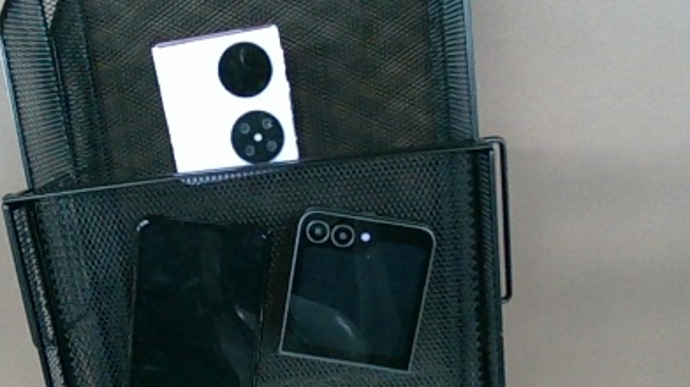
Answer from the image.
If the two objects switched spots, which would shift right in the camera's view, the small squarish black phone at (354, 294) or the long slim black phone at (192, 352)? The long slim black phone.
Sweeping the small squarish black phone at (354, 294) farther from the lavender-white phone at (226, 97): fingers go on which side of the small squarish black phone at (354, 294), right or left, in the camera view? Left.
If this photo were mirrored side-to-side, on which side of centre would the long slim black phone at (192, 352) be: left or right? Right.
After applying np.flipud to the image, which would appear higher, the lavender-white phone at (226, 97) or the small squarish black phone at (354, 294)? The small squarish black phone.
If I pad the canvas so the lavender-white phone at (226, 97) ends up centred, which side needs no padding, right or left? Right.
